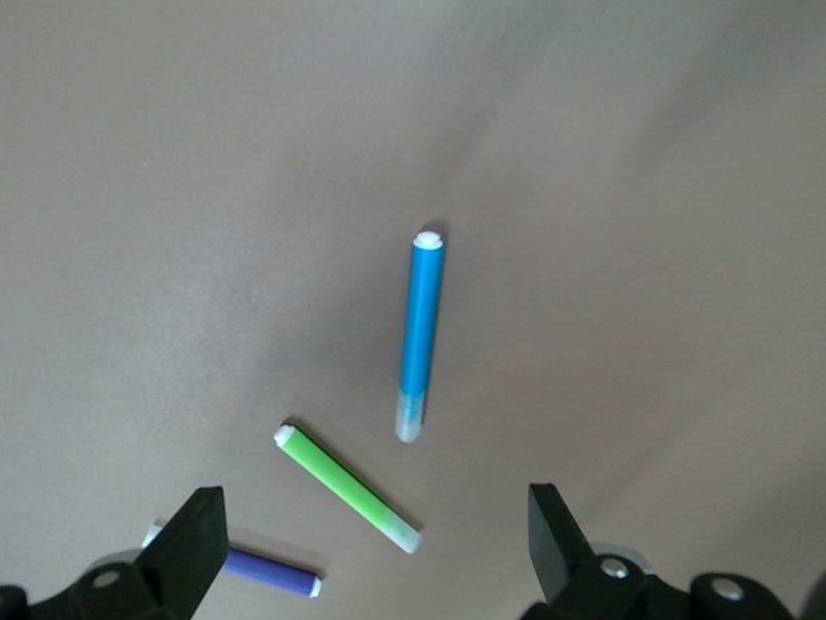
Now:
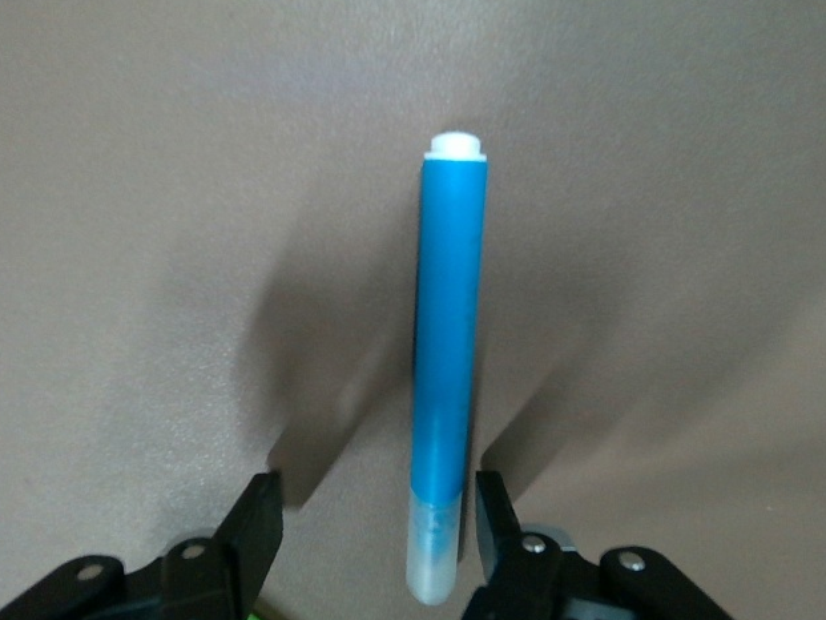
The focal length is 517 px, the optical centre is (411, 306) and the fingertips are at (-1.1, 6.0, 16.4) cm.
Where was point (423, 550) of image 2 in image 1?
[404, 417]
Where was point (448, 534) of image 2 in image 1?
[417, 409]
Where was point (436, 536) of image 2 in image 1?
[411, 410]
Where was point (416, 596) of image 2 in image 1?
[400, 438]
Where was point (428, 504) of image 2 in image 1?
[408, 395]
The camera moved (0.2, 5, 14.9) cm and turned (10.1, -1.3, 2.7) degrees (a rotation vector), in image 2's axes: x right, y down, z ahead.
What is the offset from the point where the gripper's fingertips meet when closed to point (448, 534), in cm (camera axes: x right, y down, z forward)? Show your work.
In image 1: (417, 409)
Lens distortion: small, but the shift is too small to rely on once the turn is undone
Estimated depth ≈ 15.2 cm
Right of the camera = (x - centre x) * depth / focal length = (448 - 411) * 15.2 / 517 = 1.1 cm
Down from the camera = (y - centre y) * depth / focal length = (534 - 306) * 15.2 / 517 = 6.7 cm
Offset = (right, down, depth) - fingertips = (1.1, 6.7, 15.2) - (-1.1, 6.0, 16.4) = (2.2, 0.7, -1.2) cm
If I closed now, would that point be between the fingertips? maybe
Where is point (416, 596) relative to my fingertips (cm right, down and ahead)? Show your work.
In image 1: (400, 438)
Lens distortion: too large to triangulate
Estimated depth ≈ 16.0 cm
Right of the camera = (x - centre x) * depth / focal length = (416 - 411) * 16.0 / 517 = 0.2 cm
Down from the camera = (y - centre y) * depth / focal length = (596 - 306) * 16.0 / 517 = 9.0 cm
Offset = (right, down, depth) - fingertips = (0.2, 9.0, 16.0) - (-1.1, 6.0, 16.4) = (1.3, 3.0, -0.4) cm
If I closed now, would that point be between the fingertips? no
